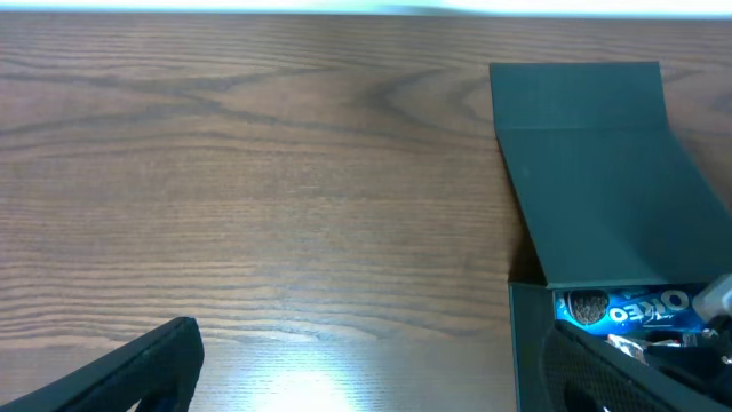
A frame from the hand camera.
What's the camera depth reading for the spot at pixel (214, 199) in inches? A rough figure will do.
The range from the camera to the spot at pixel (214, 199) is 15 inches.

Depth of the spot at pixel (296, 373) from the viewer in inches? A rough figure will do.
The spot at pixel (296, 373) appears at a camera distance of 14 inches.

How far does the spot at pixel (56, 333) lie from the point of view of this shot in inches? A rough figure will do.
Looking through the camera, the spot at pixel (56, 333) is about 14 inches away.

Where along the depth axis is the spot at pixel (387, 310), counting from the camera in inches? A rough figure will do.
The spot at pixel (387, 310) is at a depth of 15 inches.

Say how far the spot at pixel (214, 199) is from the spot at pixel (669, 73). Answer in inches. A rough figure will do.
The spot at pixel (669, 73) lies at a distance from the spot at pixel (214, 199) of about 21 inches.

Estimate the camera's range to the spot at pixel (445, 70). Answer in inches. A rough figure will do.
Looking through the camera, the spot at pixel (445, 70) is about 16 inches away.

